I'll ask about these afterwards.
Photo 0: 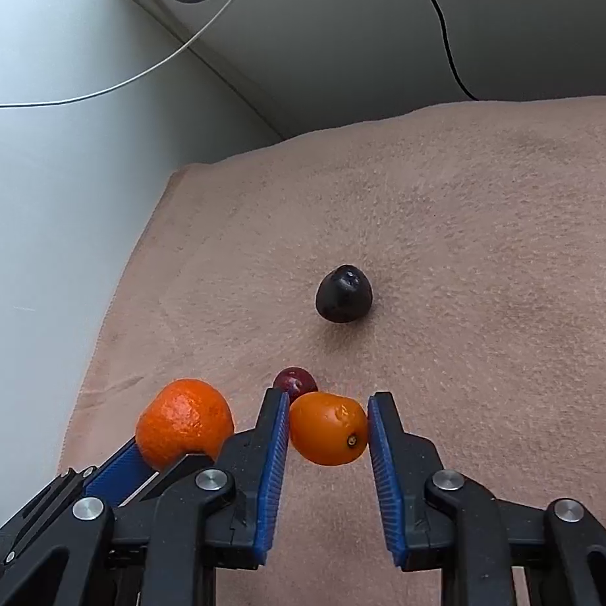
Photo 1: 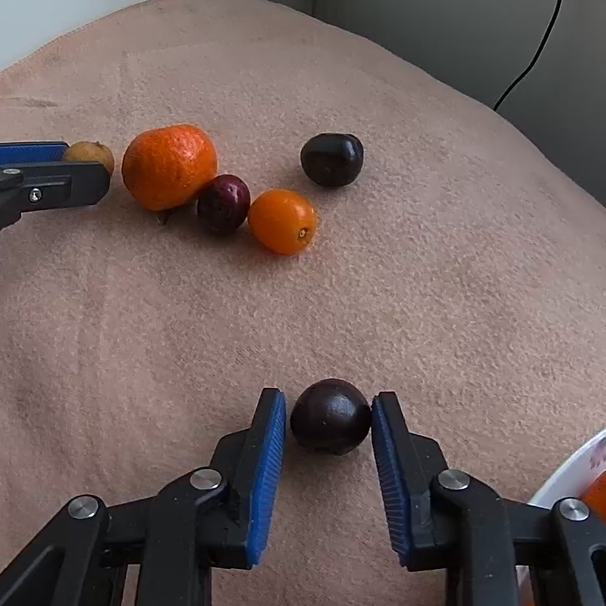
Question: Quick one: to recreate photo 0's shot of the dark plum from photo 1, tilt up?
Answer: No.

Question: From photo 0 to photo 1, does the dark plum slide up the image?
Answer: No.

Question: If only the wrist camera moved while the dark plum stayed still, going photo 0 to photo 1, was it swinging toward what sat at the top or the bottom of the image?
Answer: The top.

